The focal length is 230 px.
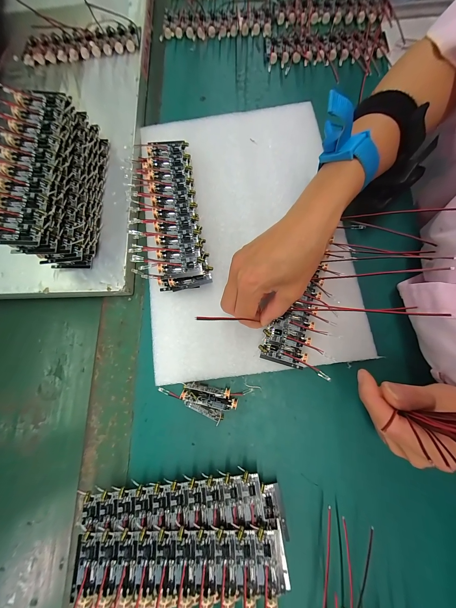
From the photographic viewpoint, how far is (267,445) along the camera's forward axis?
219 millimetres

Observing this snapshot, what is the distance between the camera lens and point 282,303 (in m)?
0.192

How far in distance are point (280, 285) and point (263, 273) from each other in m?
0.019

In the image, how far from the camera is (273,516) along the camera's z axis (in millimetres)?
197

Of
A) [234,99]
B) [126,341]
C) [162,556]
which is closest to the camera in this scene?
[162,556]

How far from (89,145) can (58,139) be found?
3.3cm

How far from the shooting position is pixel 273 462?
0.214 metres

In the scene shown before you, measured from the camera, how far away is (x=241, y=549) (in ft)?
0.587

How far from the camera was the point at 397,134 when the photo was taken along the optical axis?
18.4cm

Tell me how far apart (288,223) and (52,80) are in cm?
40.9

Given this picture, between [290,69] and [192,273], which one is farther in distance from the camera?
[290,69]

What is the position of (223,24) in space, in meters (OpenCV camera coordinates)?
(-0.007, -0.406, 0.334)

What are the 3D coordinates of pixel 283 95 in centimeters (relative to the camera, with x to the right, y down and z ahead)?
(7.4, -27.9, 30.8)

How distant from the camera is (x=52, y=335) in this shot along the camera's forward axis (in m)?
0.270

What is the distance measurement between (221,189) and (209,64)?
21.2 cm

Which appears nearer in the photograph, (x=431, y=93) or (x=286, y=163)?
(x=431, y=93)

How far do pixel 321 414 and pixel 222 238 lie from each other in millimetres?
207

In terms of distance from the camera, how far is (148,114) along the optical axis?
308 mm

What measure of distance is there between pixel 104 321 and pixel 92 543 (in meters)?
0.191

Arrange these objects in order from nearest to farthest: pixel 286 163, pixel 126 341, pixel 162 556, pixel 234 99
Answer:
pixel 162 556
pixel 126 341
pixel 286 163
pixel 234 99

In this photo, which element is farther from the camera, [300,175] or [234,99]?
[234,99]

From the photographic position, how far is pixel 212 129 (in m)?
0.285

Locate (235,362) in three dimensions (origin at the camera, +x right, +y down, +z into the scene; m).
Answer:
(0.008, 0.058, 0.229)
